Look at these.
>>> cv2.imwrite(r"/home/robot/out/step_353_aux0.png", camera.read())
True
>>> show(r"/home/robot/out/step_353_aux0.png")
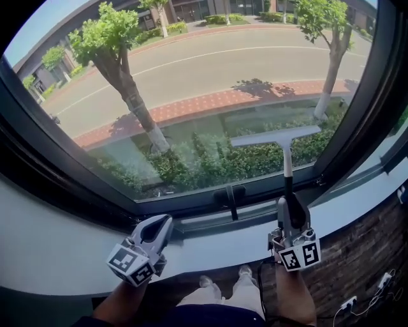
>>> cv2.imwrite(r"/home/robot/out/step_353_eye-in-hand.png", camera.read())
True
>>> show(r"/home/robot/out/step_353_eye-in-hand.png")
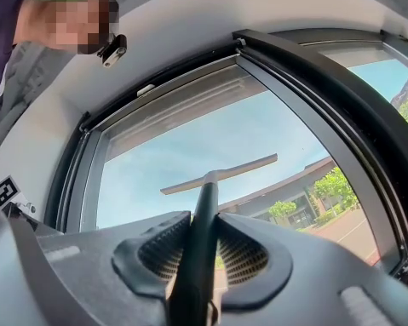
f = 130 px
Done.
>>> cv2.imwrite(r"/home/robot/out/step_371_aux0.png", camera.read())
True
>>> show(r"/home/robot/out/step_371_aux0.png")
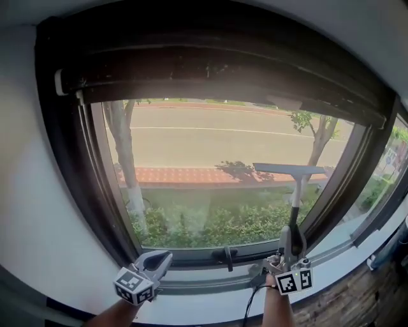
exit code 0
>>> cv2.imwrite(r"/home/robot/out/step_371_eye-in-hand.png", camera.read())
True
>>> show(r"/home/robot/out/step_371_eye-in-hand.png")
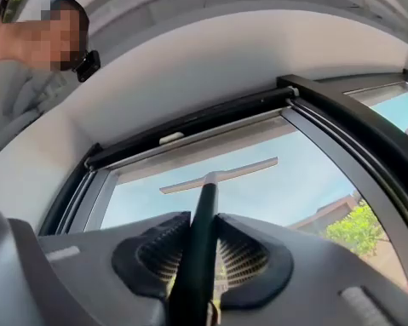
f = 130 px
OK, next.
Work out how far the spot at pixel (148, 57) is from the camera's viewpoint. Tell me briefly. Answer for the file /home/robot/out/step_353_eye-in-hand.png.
Approximately 413 millimeters.
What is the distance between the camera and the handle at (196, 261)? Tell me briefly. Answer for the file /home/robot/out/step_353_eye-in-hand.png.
Roughly 77 millimeters from the viewpoint.
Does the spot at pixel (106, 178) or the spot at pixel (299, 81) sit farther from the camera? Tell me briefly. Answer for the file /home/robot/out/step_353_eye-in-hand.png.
Farther: the spot at pixel (106, 178)
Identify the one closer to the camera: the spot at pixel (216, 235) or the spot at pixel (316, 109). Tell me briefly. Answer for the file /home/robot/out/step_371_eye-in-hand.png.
It looks like the spot at pixel (216, 235) is nearer.
